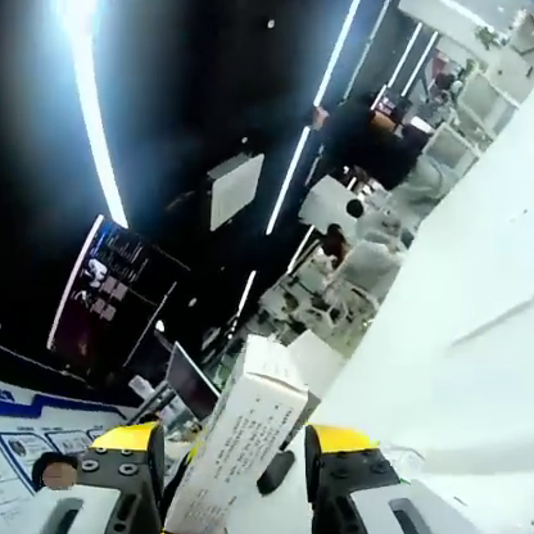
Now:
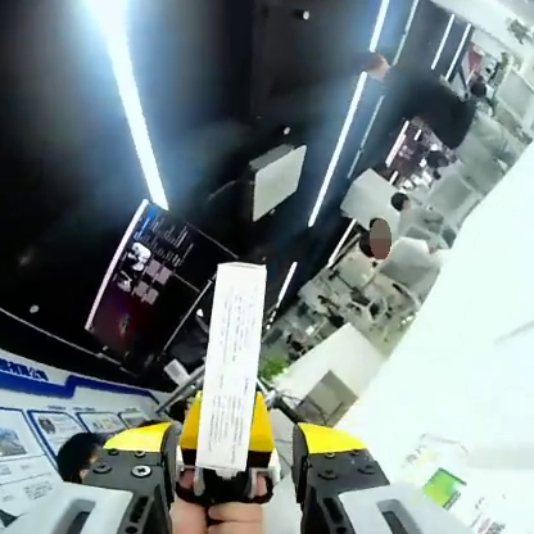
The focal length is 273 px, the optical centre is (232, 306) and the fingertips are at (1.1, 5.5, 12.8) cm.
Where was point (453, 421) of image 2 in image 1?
[411, 426]
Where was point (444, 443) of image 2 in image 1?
[397, 450]
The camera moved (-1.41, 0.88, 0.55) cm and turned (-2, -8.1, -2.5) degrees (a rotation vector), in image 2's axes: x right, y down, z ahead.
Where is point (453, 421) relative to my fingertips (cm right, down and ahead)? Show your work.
Match in image 1: (411, 426)
Lens distortion: too large to triangulate
Estimated depth ~ 20.6 cm
Right of the camera ~ 24.4 cm
Down from the camera ~ 12.7 cm
From the fingertips = (right, down, depth) - fingertips = (24.4, 12.7, 20.6) - (1.1, 5.5, 12.8) = (23.3, 7.2, 7.8) cm
If I closed now, would that point be between the fingertips? no
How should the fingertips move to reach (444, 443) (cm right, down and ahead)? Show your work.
Match in image 1: (397, 450)
Lens distortion: too large to triangulate
Estimated depth ~ 16.3 cm
Right of the camera ~ 18.7 cm
Down from the camera ~ 12.1 cm
From the fingertips = (right, down, depth) - fingertips = (18.7, 12.1, 16.3) - (1.1, 5.5, 12.8) = (17.6, 6.6, 3.5) cm
If I closed now, would that point be between the fingertips? no
